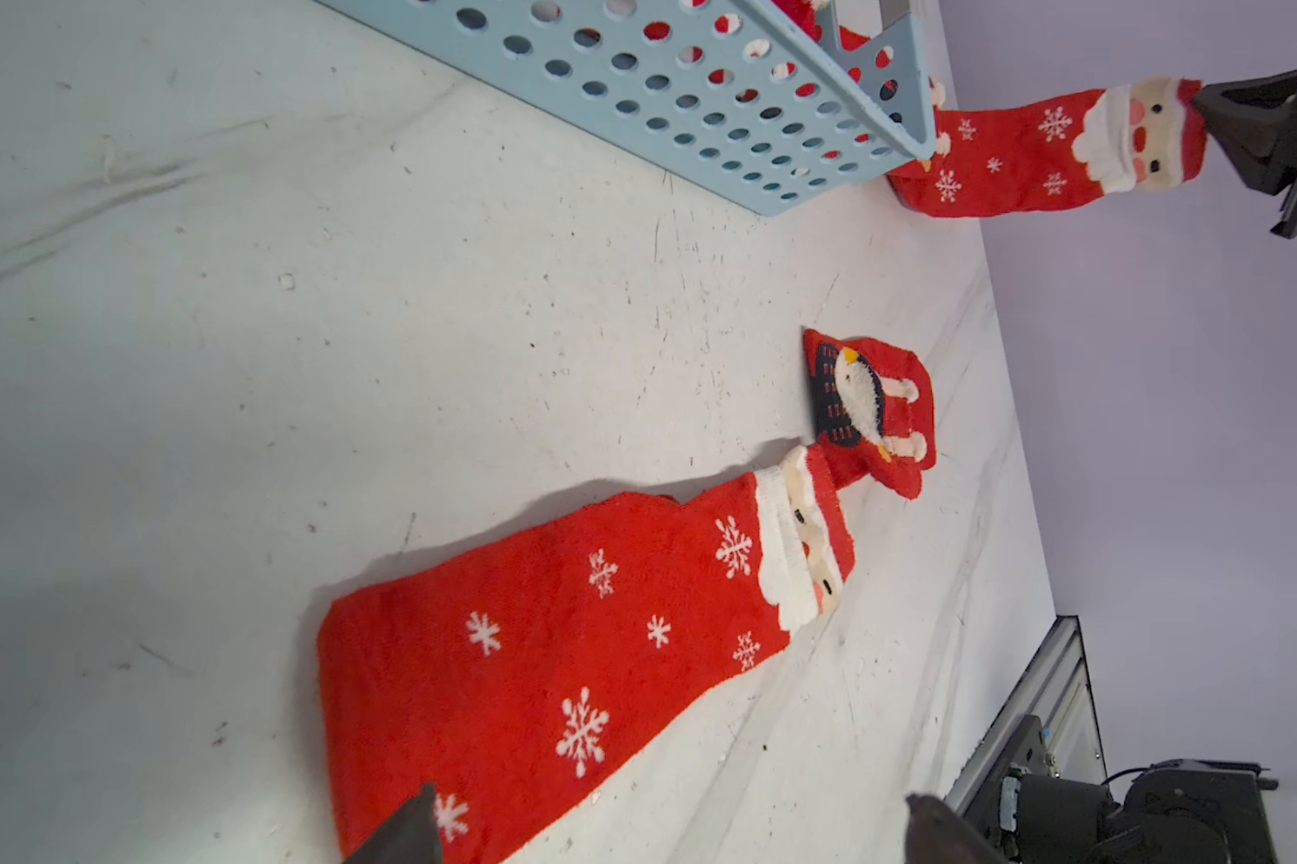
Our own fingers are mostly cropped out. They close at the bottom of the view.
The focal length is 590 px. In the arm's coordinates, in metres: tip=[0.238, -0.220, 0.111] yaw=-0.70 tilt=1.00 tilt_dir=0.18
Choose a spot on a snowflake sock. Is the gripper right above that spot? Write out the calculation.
Snowflake sock: at (506, 669)
Where the gripper would land: (453, 761)
Offset right in the image ≈ 0.015 m
Offset up in the image ≈ 0.021 m
Image right, in the arm's axes = (cos(yaw), sin(yaw)) = (cos(-0.70), sin(-0.70)) = (0.765, -0.644)
Image up, in the arm's axes = (-sin(yaw), cos(yaw)) = (0.644, 0.765)
Move = offset right × image right + offset up × image up = 0.015 × (0.765, -0.644) + 0.021 × (0.644, 0.765) = (0.025, 0.006) m
Goal = tip + move = (0.238, -0.220) + (0.025, 0.006) = (0.263, -0.214) m
Distance to move = √(0.025² + 0.006²) = 0.026 m
Lined up (within 0.02 m)? 0.026 ≥ 0.02, so no
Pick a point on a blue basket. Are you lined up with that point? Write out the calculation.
Blue basket: at (610, 54)
Where the gripper would land: (453, 761)
Offset right in the image ≈ 0.015 m
Offset up in the image ≈ 0.197 m
Image right, in the arm's axes = (cos(yaw), sin(yaw)) = (cos(-0.70), sin(-0.70)) = (0.765, -0.644)
Image up, in the arm's axes = (-sin(yaw), cos(yaw)) = (0.644, 0.765)
Move = offset right × image right + offset up × image up = 0.015 × (0.765, -0.644) + 0.197 × (0.644, 0.765) = (0.138, 0.141) m
Goal = tip + move = (0.238, -0.220) + (0.138, 0.141) = (0.376, -0.079) m
Distance to move = √(0.138² + 0.141²) = 0.197 m
Lined up (within 0.02 m)? 0.197 ≥ 0.02, so no
